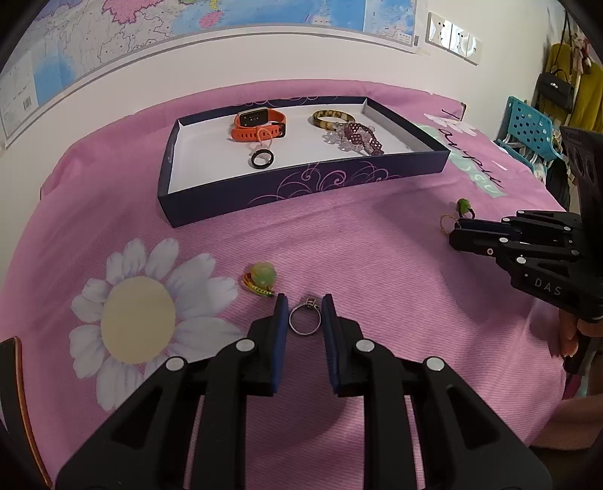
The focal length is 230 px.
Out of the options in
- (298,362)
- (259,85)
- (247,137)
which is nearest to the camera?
(298,362)

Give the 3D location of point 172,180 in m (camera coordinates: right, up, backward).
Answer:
(-0.127, 0.061, -0.195)

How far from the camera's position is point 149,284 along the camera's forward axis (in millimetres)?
129

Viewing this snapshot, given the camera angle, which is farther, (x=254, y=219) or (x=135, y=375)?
(x=254, y=219)

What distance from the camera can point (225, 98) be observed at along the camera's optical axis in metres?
0.310

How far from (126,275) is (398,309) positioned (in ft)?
0.614

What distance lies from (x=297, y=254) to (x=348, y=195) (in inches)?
3.08

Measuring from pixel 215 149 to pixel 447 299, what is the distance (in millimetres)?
267

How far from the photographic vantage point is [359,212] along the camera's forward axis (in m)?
0.182

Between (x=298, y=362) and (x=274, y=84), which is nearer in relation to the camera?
(x=298, y=362)

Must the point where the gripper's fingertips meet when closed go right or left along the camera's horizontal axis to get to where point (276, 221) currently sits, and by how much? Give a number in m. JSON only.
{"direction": "left", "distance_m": 0.020}

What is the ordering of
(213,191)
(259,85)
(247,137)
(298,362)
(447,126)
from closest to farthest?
(298,362)
(213,191)
(247,137)
(259,85)
(447,126)

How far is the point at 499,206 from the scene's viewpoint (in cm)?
20.6

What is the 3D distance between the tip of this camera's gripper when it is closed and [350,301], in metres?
0.028

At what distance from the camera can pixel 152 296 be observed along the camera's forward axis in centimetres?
12.4

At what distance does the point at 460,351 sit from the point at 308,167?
0.169 meters

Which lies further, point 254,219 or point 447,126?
point 447,126

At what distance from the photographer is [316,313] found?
127mm

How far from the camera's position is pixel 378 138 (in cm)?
27.6

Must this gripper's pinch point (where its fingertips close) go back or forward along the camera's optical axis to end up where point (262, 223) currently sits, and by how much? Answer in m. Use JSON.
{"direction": "forward", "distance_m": 0.040}

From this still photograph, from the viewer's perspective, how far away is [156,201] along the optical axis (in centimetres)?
18.3

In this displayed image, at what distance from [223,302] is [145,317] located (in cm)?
5.4

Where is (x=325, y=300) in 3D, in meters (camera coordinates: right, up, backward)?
(0.011, -0.029, -0.116)

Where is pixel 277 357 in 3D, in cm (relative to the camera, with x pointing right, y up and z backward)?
(-1.0, -4.2, -7.8)

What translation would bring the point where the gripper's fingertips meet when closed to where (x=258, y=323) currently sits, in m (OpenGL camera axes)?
(-0.020, -0.001, 0.033)

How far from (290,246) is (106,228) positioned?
0.580 feet

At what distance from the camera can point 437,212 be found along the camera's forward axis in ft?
0.623
